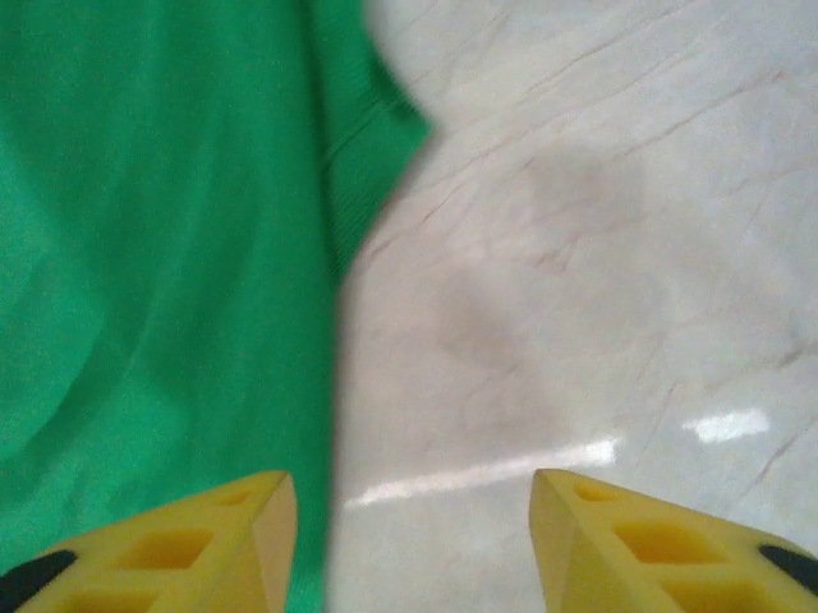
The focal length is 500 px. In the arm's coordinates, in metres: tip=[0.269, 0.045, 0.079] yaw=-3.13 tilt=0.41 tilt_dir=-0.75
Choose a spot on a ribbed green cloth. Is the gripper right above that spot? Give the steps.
Ribbed green cloth: at (202, 152)
Going straight down, the gripper lands at: (473, 387)
Error right in the image ≈ -0.086 m
Error up in the image ≈ 0.073 m
Image right, in the arm's axes = (cos(yaw), sin(yaw)) = (cos(-3.13), sin(-3.13)) = (-1.000, -0.012)
Image up, in the arm's axes = (-sin(yaw), cos(yaw)) = (0.012, -1.000)
Move = error right * image right + error up * image up = -0.086 * (-1.000, -0.012) + 0.073 * (0.012, -1.000) = (0.087, -0.072) m
New position = tip + move = (0.269, 0.045) + (0.087, -0.072) = (0.356, -0.027) m
Distance to move = sqrt(0.087^2 + (-0.072)^2) = 0.113 m
Lined up (within 0.02 m)? 0.113 >= 0.02, so no
